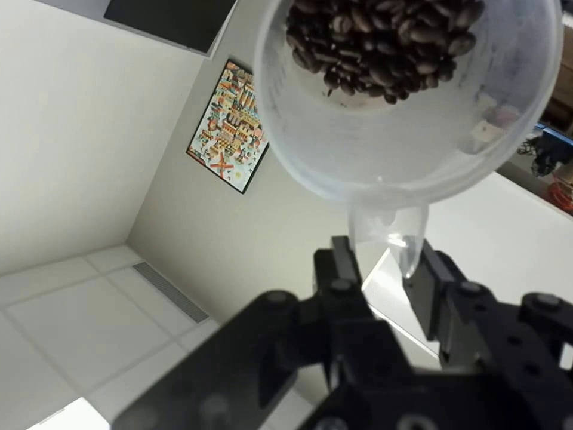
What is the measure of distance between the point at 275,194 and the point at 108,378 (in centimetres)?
147.1

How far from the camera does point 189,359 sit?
0.315 ft

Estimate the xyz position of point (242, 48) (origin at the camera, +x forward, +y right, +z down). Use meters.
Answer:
(2.797, -0.278, -1.058)

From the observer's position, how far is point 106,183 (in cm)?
284.2

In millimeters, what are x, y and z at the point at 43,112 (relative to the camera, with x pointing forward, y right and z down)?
(2184, -1192, -503)

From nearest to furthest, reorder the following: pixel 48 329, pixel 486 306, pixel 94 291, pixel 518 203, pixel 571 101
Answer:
pixel 486 306 < pixel 571 101 < pixel 518 203 < pixel 48 329 < pixel 94 291

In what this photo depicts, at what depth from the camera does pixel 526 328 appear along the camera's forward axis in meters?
0.102

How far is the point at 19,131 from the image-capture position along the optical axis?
2.155 m

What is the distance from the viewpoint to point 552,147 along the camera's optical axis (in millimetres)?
1851

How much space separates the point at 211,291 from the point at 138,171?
100.8 cm

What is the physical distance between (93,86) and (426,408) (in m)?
2.556

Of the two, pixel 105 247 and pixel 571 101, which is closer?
pixel 571 101

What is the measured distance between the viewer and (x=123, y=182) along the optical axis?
295.3cm

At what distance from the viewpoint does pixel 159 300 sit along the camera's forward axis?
3164mm

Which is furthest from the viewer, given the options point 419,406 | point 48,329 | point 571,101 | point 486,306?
point 48,329

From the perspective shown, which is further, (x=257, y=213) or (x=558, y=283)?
(x=257, y=213)

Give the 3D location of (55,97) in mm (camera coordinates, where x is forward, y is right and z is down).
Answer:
(2181, -1130, -579)

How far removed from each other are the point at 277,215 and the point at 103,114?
3.984 ft

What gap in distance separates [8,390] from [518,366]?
2654 mm

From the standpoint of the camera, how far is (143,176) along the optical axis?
3.082 meters

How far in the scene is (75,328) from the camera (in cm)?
264.3

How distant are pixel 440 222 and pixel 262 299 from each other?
2.366 meters

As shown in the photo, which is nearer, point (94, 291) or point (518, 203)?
point (518, 203)
